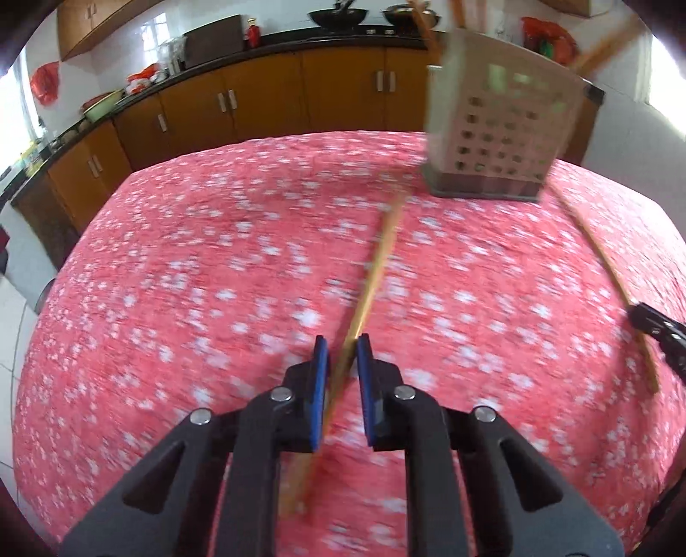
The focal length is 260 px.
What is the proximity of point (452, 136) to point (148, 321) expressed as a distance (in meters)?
0.252

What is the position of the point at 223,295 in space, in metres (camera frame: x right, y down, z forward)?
(-0.074, 0.010, 0.153)

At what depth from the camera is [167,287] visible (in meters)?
0.158

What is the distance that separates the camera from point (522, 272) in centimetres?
15.3

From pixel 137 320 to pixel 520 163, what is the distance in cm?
32.5

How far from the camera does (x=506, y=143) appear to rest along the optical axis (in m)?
0.159

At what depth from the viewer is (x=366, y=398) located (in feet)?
0.263

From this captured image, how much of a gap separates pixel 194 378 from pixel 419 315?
0.128 meters

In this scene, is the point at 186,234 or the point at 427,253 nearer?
the point at 427,253

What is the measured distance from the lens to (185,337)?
0.134 metres

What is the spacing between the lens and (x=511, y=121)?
0.467 ft

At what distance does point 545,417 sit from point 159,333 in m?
0.231

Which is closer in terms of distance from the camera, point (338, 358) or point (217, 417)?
point (217, 417)

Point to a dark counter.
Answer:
[299, 41]

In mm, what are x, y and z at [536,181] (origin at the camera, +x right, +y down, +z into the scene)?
(183, -93, 186)

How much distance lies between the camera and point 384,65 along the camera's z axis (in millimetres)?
892

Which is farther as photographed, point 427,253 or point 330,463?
point 427,253

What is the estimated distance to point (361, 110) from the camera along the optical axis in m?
1.082
